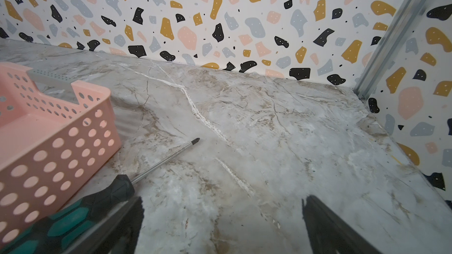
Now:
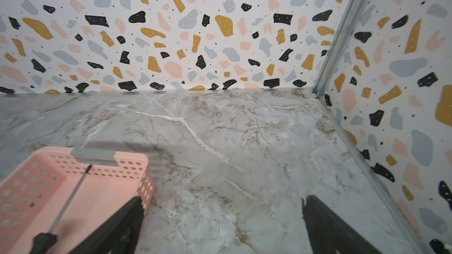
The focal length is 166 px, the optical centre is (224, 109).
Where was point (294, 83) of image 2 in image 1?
[328, 78]
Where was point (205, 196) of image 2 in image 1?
[182, 173]
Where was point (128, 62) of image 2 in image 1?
[141, 22]
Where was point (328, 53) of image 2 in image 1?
[381, 41]
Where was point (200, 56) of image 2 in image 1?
[219, 25]
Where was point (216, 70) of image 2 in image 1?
[235, 45]
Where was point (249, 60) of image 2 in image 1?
[276, 37]
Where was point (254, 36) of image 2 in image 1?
[286, 6]
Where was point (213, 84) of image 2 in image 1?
[229, 64]
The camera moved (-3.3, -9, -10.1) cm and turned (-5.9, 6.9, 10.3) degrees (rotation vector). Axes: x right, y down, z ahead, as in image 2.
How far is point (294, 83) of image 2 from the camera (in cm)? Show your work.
Same point in image 1: (328, 78)
Lens distortion: small
Corrected for the turn = (328, 78) rotated by (5.9, -6.9, -10.3) degrees = (296, 47)
Shift in y = 47 − 83 = -36 px
Pixels from centre = 47 − 109 = -62 px
Depth = (focal length × move down − pixels from centre × move ahead) ÷ shift = (166 × (-9) − (-62) × (-10.1)) ÷ (-36) = (-1494 − 626.2) ÷ (-36) = -2120.2 ÷ (-36) = 58.9 cm
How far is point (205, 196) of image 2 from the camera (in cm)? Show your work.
Same point in image 1: (182, 173)
Lens distortion: small, but non-square pixels can throw off triangulation
Estimated depth ≈ 32.1 cm
